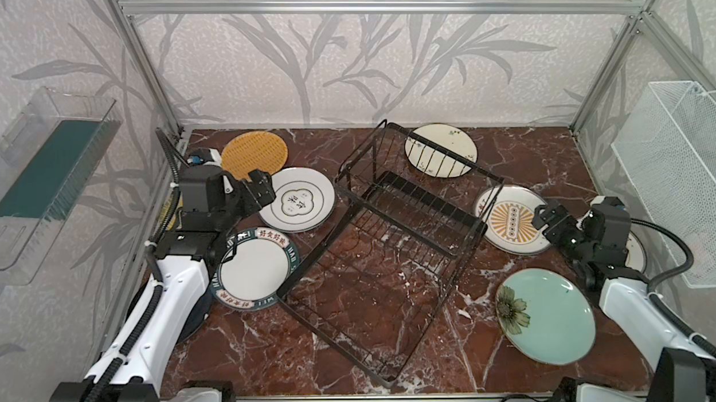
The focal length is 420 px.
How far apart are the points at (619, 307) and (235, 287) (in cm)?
72.0
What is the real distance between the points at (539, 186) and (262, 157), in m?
0.75
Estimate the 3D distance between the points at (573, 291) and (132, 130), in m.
1.12
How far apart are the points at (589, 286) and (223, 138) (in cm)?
98.1
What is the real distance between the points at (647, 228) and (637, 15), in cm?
52.8
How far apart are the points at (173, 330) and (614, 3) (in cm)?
109.4
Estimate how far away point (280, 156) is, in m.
1.16
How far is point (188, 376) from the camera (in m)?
0.82
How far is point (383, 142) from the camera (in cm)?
89.9
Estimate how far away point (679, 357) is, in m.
0.44
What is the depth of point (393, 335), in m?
0.86
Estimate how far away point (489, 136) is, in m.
1.24
